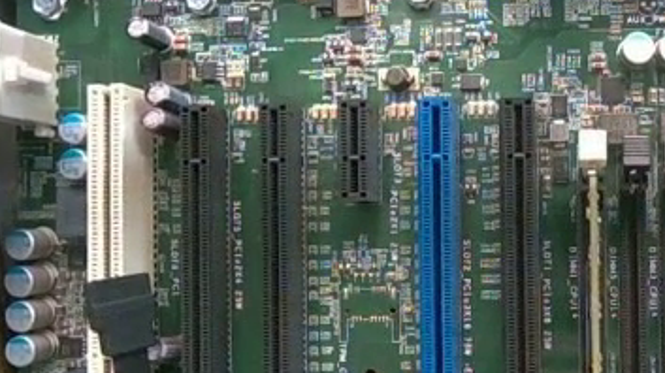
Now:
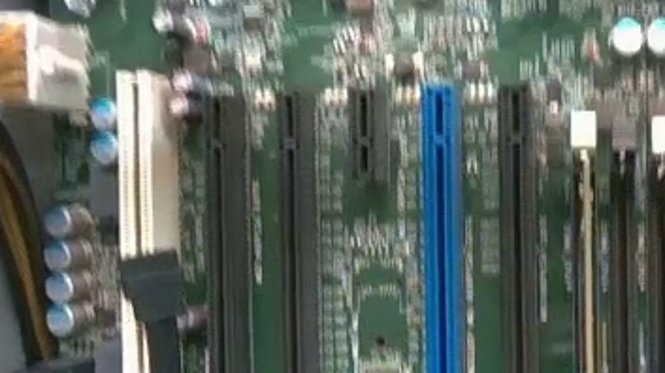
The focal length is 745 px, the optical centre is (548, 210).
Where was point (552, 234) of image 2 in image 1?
[557, 257]
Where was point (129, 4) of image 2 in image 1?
[103, 11]
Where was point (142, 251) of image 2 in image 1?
[111, 275]
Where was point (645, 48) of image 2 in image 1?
[657, 58]
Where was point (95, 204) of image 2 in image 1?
[61, 225]
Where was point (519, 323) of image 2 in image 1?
[521, 352]
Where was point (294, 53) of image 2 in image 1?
[280, 63]
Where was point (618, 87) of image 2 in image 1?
[628, 100]
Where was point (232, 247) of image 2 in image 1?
[211, 271]
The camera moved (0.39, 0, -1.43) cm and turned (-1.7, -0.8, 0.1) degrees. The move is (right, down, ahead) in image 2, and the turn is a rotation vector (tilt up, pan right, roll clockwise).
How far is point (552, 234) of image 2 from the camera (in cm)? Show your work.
Same point in image 1: (557, 257)
Lens distortion: small
Corrected for the turn = (557, 257) rotated by (1.7, 0.8, -0.1) degrees = (567, 235)
Disparity in x = 567 - 552 = 15 px
Pixels from centre = 567 - 548 = 19 px
Depth = (focal length * move right - pixels from centre * move ahead) / disparity = (745 * 0.39 - 19 * (-1.43)) / 15 = (290.55 - (-27.17)) / 15 = 317.72 / 15 = 21.2 cm
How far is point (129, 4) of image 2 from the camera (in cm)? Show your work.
Same point in image 1: (103, 11)
Lens distortion: small
Corrected for the turn = (103, 11) rotated by (1.7, 0.8, -0.1) degrees = (113, -10)
Disparity in x = 113 - 129 = -16 px
Pixels from centre = 113 - 548 = -435 px
Depth = (focal length * move right - pixels from centre * move ahead) / disparity = (745 * 0.39 - (-435) * (-1.43)) / (-16) = (290.55 - 622.05) / (-16) = -331.5 / (-16) = 20.7 cm
